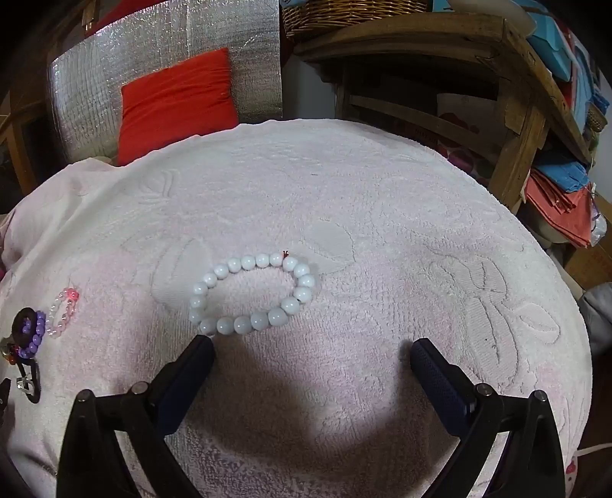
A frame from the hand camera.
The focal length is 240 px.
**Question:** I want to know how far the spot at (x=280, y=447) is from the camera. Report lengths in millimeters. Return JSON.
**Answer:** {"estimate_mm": 78}

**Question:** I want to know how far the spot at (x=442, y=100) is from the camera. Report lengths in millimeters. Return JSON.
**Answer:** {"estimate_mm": 460}

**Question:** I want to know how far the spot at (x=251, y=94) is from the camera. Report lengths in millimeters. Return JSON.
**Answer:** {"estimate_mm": 673}

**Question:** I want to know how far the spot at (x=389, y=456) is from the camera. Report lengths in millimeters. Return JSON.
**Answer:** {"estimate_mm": 73}

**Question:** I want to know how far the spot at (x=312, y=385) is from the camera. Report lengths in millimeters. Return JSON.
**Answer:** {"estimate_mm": 98}

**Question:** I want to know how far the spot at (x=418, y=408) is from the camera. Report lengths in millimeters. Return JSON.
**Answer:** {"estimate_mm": 88}

